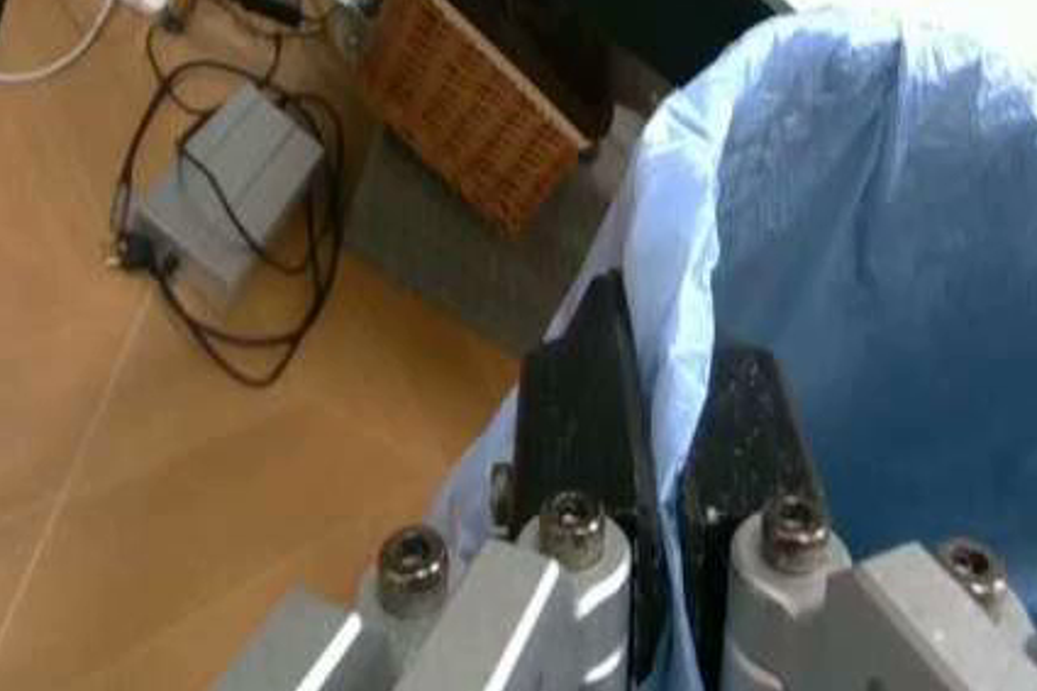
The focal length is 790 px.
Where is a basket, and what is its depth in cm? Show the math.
Position in the image: (440, 86)
Edges: (409, 143), (502, 53)
Size in the image = sqrt((502 - 409)^2 + (143 - 53)^2) = 129 px
True size: about 17.2 cm
Distance = focal length * true size / size in the image = 790 * 17.2 / 129 = 105.3 cm
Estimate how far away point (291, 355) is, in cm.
99.2
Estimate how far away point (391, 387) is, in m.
1.059
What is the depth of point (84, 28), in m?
1.032
